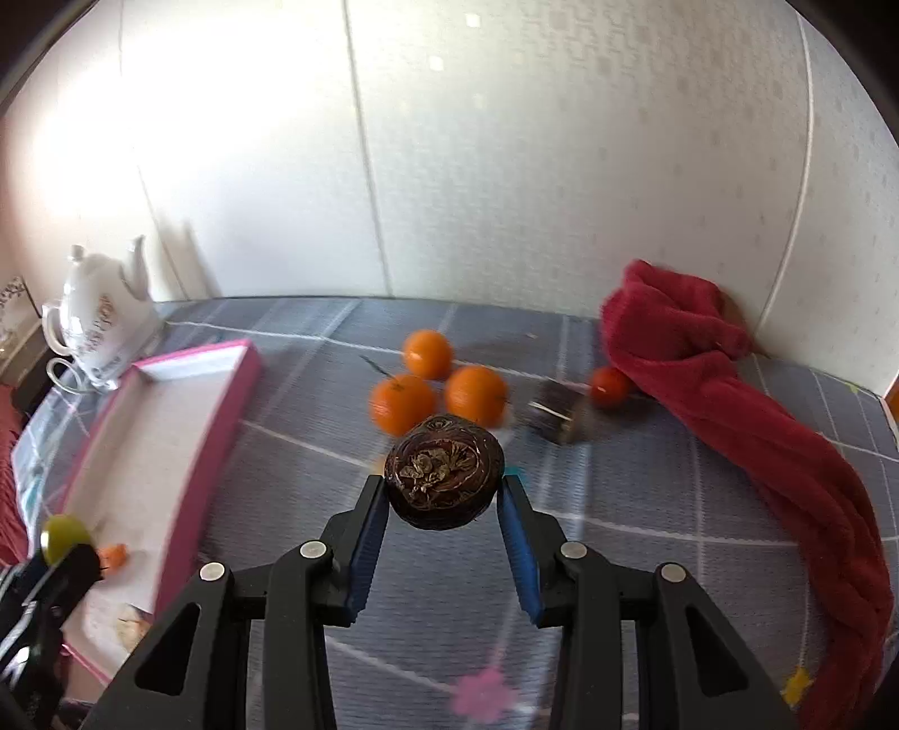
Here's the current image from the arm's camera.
Now find how far the red towel near (731, 405) is from the small red fruit near (610, 386). Use mm. Leave out the unit.

87

How wide is the dark brown wrinkled fruit near (444, 472) where the fingers would close on it? Use mm. Leave out the unit.

39

how far away is the dark brown wrinkled fruit near (444, 472) from the camera in this shot
Use mm. Leave out the unit.

111

Depth of the red towel from the viewer? Use mm. Leave out the unit.

160

